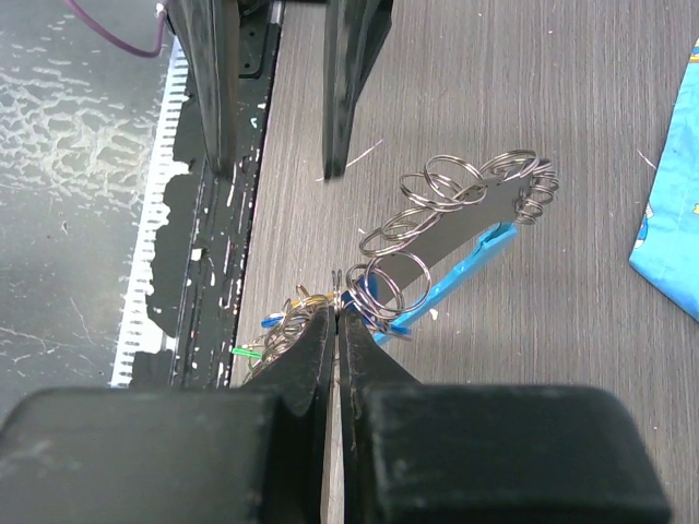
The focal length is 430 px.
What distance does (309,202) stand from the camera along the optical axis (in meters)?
0.443

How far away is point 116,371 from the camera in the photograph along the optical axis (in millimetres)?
445

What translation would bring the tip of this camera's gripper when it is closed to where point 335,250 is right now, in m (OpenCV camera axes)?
(-0.006, -0.034, 0.279)

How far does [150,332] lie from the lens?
0.446 meters

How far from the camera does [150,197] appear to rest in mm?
474

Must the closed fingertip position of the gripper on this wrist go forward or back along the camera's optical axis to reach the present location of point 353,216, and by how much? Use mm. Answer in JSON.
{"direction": "forward", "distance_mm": 282}

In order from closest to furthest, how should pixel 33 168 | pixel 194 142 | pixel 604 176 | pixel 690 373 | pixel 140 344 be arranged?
pixel 690 373, pixel 604 176, pixel 140 344, pixel 194 142, pixel 33 168

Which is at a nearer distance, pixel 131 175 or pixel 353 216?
pixel 353 216

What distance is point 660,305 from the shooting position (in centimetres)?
36.9

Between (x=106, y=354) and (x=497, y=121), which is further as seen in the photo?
(x=106, y=354)

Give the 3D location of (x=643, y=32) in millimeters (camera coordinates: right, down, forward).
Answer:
(292, -228, 413)

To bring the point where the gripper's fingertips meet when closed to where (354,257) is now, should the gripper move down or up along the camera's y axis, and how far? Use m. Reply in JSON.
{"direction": "up", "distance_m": 0.027}

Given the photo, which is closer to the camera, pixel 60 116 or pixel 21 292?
pixel 21 292

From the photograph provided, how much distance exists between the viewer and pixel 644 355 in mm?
364

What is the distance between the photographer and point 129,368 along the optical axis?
0.444m

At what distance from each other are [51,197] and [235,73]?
0.488 meters

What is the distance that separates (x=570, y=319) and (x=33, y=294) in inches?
22.08

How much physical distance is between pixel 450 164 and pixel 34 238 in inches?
18.63

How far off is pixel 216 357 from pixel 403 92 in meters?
0.333

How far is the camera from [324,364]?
0.336 feet

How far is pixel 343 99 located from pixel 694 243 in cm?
37.7

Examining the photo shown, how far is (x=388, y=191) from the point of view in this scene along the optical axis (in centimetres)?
43.0

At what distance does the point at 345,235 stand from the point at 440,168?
0.115m

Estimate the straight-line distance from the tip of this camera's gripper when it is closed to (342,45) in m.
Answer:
0.085

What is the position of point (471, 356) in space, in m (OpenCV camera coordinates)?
(0.116, 0.081, 0.389)

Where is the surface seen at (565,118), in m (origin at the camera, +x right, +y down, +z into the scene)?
(0.214, -0.144, 0.411)

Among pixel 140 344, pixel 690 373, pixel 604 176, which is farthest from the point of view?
pixel 140 344
